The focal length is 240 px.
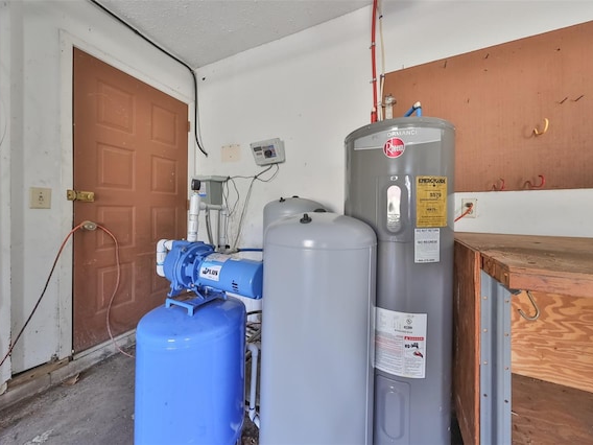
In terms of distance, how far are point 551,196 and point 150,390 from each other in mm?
1836

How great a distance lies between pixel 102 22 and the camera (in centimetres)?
165

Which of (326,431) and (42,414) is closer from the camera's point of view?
(326,431)

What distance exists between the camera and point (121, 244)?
1.78 metres

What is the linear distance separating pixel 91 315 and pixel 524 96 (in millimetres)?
2772

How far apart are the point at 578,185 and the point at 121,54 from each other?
278 cm

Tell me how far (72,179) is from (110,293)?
2.58 feet

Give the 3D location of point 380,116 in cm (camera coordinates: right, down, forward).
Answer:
(54, -67, 151)

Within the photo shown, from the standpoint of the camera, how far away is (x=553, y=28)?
108cm

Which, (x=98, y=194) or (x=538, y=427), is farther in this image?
(x=98, y=194)

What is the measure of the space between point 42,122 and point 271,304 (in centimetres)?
167

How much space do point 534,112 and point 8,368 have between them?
287 cm

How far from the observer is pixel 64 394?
4.42 feet

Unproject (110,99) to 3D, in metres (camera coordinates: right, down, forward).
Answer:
(-1.26, -0.84, 1.69)

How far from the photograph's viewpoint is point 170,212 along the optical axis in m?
2.12

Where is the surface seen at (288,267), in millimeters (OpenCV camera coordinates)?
(-20, 139, 739)

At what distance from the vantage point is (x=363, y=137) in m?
0.85

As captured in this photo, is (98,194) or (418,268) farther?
(98,194)

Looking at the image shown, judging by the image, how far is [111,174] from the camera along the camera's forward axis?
1697 mm

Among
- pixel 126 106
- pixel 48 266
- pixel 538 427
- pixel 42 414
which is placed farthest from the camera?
pixel 126 106

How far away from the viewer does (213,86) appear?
2.19 meters

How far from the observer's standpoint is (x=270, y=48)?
1.92 meters

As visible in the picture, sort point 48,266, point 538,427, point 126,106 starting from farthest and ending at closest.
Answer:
point 126,106 > point 48,266 > point 538,427
